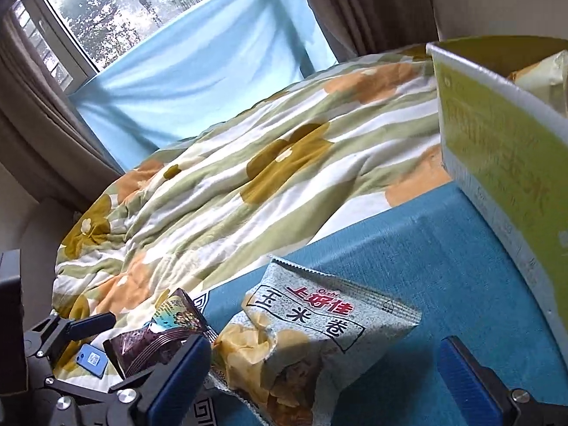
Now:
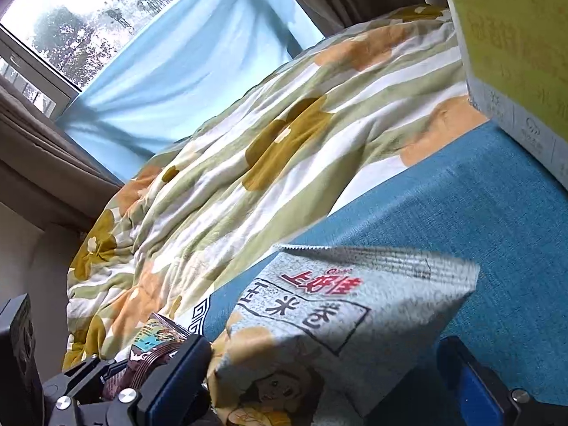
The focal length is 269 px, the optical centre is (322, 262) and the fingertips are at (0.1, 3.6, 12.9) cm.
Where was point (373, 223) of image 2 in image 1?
[349, 252]
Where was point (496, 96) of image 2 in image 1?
[460, 166]
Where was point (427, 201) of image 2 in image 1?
[391, 241]
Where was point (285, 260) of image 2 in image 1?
[283, 273]
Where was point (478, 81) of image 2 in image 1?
[448, 150]
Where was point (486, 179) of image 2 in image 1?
[440, 230]
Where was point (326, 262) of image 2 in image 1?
[315, 282]
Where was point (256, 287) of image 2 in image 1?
[270, 294]
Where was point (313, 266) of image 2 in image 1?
[306, 283]
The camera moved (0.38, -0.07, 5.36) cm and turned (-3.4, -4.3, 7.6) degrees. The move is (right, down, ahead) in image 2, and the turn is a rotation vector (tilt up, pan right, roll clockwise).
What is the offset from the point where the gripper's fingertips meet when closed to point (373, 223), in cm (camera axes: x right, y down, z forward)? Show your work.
Same point in image 1: (349, 252)
Lens distortion: small
With the camera's turn undone = (349, 252) rotated by (3.4, 4.3, -7.6) degrees = (367, 231)
Shift in y = 231 − 223 = 8 px, too small to triangulate
Depth ≈ 16.1 cm
Right of the camera = (x − centre x) × depth / focal length = (373 − 322) × 16.1 / 269 = 3.1 cm
Down from the camera = (y − centre y) × depth / focal length = (223 − 262) × 16.1 / 269 = -2.3 cm
Offset = (right, down, depth) − fingertips = (3.1, -2.3, 16.1) − (0.1, 3.6, 12.9) = (3.0, -5.9, 3.2) cm
Would closing now pinch that exact spot? no
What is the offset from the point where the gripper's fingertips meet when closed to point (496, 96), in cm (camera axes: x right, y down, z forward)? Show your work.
Same point in image 1: (460, 166)
Lens distortion: too large to triangulate
Depth ≈ 11.4 cm
Right of the camera ≈ 10.6 cm
Down from the camera ≈ -10.1 cm
Offset = (right, down, depth) − fingertips = (10.6, -10.1, 11.4) − (0.1, 3.6, 12.9) = (10.5, -13.7, -1.5) cm
Would closing now pinch that exact spot? no
